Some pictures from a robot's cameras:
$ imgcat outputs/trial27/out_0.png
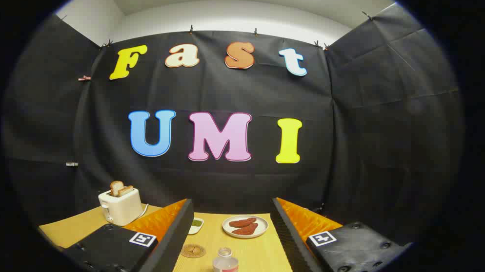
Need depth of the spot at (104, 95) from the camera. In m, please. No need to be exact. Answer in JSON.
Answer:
{"estimate_m": 0.78}
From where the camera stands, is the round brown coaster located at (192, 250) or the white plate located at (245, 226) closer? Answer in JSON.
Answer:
{"estimate": "round brown coaster"}
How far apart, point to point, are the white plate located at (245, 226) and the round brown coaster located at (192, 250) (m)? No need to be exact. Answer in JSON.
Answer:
{"estimate_m": 0.25}
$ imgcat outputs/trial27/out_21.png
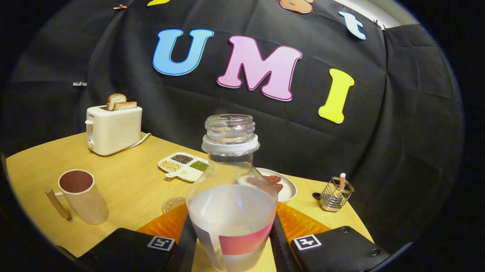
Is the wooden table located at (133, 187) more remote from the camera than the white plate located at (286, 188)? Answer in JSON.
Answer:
{"estimate": false}
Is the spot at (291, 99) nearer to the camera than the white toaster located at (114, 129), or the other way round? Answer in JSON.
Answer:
{"estimate": "white toaster located at (114, 129)"}
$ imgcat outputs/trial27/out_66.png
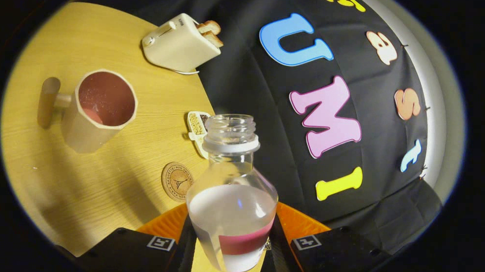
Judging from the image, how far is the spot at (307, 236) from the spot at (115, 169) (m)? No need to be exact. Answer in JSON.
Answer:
{"estimate_m": 0.24}
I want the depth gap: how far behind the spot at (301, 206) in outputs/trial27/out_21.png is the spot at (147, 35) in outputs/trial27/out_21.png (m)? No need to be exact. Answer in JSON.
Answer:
{"estimate_m": 0.21}
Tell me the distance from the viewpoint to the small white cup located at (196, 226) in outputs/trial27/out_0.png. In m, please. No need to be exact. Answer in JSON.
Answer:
{"estimate_m": 0.52}
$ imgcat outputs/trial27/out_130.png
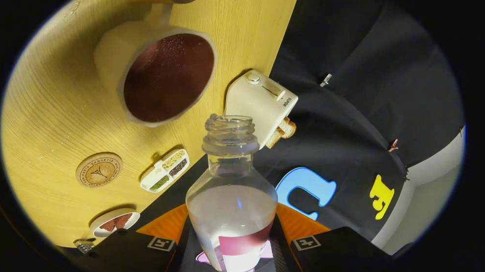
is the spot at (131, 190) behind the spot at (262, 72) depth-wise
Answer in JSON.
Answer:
{"estimate": false}
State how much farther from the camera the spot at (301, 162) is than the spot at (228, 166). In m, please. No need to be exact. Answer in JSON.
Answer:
{"estimate_m": 0.62}
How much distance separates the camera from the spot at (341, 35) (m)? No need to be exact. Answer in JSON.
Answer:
{"estimate_m": 0.54}
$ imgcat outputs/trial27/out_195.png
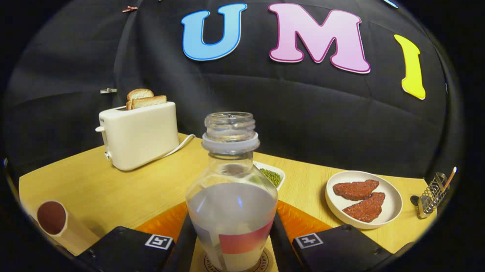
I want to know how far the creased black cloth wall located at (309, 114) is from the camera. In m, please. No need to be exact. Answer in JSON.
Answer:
{"estimate_m": 0.46}
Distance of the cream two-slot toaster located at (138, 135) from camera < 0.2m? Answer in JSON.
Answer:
{"estimate": false}
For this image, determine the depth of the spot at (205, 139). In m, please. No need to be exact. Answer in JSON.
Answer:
{"estimate_m": 0.09}
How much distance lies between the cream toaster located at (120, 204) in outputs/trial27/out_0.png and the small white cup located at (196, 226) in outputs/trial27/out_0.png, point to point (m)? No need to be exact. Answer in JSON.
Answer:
{"estimate_m": 0.32}
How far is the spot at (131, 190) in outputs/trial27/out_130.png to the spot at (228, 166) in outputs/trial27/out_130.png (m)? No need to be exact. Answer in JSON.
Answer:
{"estimate_m": 0.33}
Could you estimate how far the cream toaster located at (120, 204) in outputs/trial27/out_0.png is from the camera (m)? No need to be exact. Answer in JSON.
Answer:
{"estimate_m": 0.44}
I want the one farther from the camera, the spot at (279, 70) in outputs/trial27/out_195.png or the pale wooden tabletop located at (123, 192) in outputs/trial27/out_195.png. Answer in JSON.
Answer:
{"estimate": "spot at (279, 70) in outputs/trial27/out_195.png"}
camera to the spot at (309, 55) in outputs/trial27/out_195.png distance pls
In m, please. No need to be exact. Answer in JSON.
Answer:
{"estimate_m": 0.40}
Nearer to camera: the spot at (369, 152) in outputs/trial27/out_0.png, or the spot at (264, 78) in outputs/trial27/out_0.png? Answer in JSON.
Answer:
{"estimate": "spot at (369, 152) in outputs/trial27/out_0.png"}
